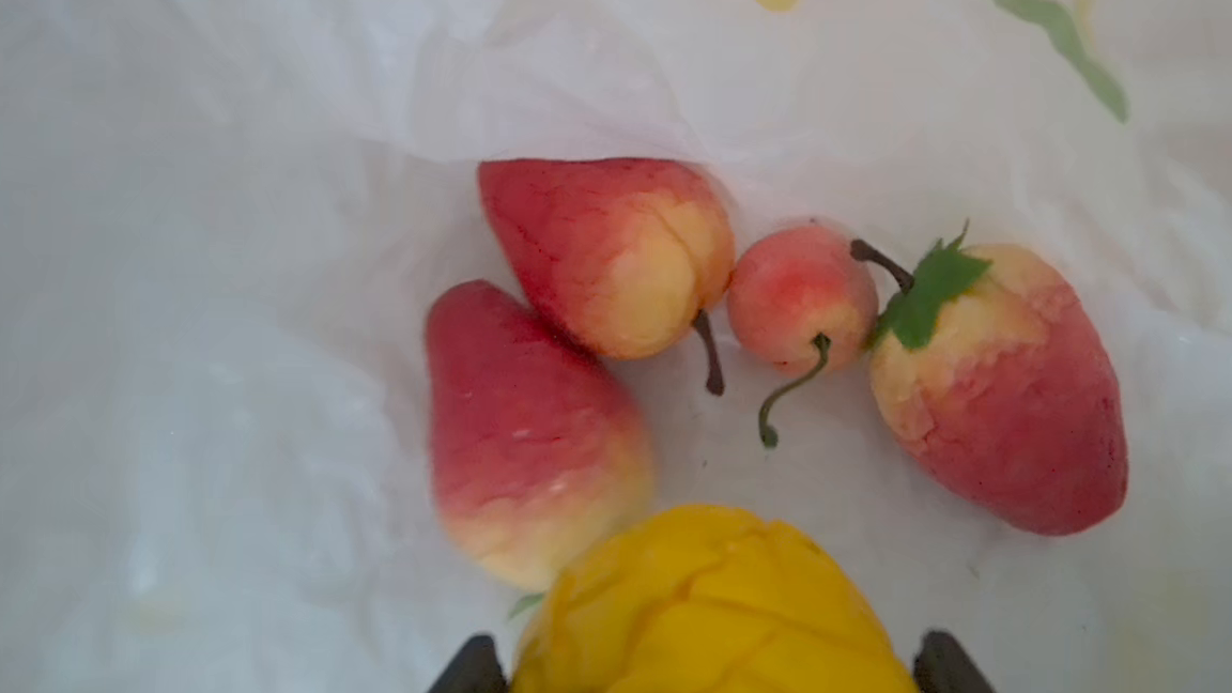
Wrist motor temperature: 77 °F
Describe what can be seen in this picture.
Several artificial-looking fruits in red, pink and yellow lie on a pale, wrinkled sheet. Some have stems, and one has a green leafy top. A rounded yellow object is at the bottom edge, between two dark gripper tips.
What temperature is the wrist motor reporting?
The wrist motor is reporting 77 °F.
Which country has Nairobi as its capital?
Kenya
The leafed strawberry located at (x=1006, y=398) is how far from the small pink cherry located at (x=801, y=298)? A rough figure will do. Reply in plain English.
Somewhere around 2 inches.
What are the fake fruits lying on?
A pale, wrinkled plastic sheet
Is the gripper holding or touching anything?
It seems to have a rounded yellow object with a creased surface between its dark fingers.
